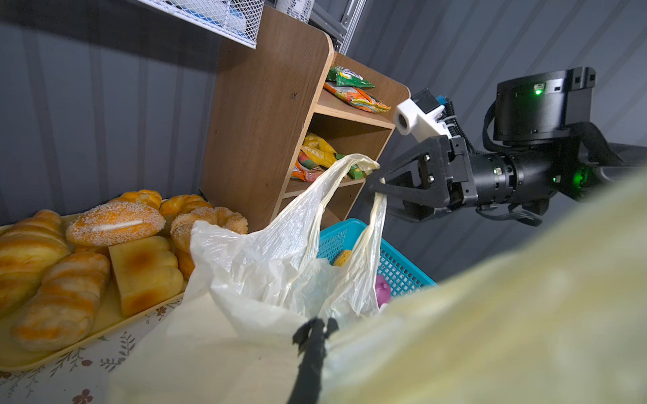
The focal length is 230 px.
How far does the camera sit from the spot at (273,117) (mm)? Approximately 373mm.
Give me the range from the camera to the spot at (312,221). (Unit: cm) The depth is 20.4cm.
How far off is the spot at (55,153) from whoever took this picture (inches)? It's roughly 13.3in from the lens.
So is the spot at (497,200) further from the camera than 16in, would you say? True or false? false
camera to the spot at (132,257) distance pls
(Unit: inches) I'd say 13.1in.
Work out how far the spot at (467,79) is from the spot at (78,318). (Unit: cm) Looks like 79.8cm.
